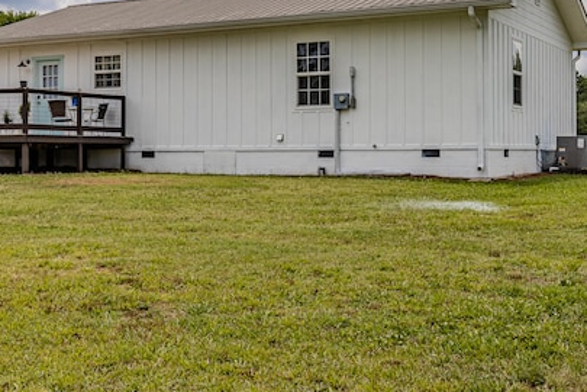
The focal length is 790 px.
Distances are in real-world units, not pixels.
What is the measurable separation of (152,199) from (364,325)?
20.1 ft

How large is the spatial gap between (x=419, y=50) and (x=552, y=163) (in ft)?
15.2

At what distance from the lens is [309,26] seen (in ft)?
47.4

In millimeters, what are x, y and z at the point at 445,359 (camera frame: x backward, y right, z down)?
(-3501, 654, 701)

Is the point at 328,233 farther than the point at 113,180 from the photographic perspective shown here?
No

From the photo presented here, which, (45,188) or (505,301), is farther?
(45,188)

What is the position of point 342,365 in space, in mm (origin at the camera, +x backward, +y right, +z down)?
(-3386, 205, 706)

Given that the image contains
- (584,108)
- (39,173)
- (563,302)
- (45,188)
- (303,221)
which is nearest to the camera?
(563,302)

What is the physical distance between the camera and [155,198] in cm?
986

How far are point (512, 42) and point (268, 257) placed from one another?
10.3 m

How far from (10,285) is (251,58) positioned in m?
10.7

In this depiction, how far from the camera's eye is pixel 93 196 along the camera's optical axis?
10.1 m

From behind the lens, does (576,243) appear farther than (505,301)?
Yes

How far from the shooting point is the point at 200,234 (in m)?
6.89

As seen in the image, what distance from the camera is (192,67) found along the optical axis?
51.0ft

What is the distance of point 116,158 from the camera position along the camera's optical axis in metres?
16.5

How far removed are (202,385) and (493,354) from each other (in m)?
1.31

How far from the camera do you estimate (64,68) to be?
17.0m

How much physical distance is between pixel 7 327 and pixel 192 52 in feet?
40.0

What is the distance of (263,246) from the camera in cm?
624

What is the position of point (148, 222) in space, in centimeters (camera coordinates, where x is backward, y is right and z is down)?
(-765, -140, 26)

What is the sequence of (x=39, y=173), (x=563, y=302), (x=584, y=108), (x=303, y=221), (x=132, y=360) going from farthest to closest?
(x=584, y=108), (x=39, y=173), (x=303, y=221), (x=563, y=302), (x=132, y=360)

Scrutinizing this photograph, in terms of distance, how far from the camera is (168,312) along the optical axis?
13.8 ft
